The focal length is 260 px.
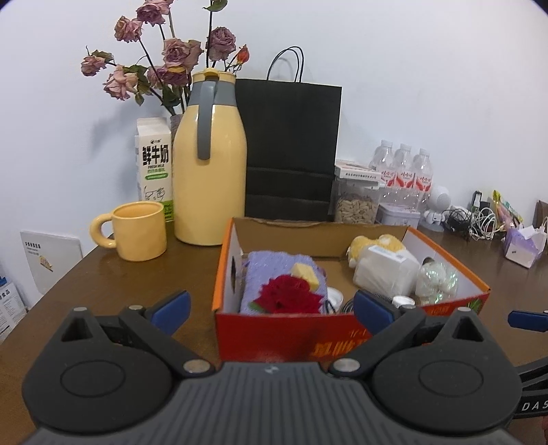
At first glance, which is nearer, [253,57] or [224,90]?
[224,90]

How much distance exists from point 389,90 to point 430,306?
60.3 cm

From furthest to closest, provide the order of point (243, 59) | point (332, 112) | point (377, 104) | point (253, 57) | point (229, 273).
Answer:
1. point (377, 104)
2. point (253, 57)
3. point (332, 112)
4. point (243, 59)
5. point (229, 273)

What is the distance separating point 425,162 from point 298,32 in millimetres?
492

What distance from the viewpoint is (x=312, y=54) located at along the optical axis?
0.543m

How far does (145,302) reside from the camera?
0.290 meters

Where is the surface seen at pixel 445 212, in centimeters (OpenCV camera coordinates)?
(53.2, -5.1, 66.0)

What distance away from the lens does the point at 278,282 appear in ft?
0.742

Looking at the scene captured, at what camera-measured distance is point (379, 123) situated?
61.0cm

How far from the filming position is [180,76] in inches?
15.81

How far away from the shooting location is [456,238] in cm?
59.9

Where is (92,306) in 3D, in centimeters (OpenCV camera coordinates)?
(-23.3, 10.0, 26.1)

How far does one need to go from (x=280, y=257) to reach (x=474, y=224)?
0.708 meters

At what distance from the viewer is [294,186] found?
0.559 meters

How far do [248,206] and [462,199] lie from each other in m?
0.709

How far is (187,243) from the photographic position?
17.86 inches

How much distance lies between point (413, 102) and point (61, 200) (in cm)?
117.9

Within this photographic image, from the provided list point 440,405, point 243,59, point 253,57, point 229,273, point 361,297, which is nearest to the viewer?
point 440,405

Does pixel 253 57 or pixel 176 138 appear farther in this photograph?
pixel 253 57

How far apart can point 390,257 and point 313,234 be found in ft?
0.460

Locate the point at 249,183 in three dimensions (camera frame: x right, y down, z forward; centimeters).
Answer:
(-5.2, -9.9, 56.0)

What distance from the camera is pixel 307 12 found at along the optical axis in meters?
0.491

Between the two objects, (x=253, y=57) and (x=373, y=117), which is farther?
(x=373, y=117)
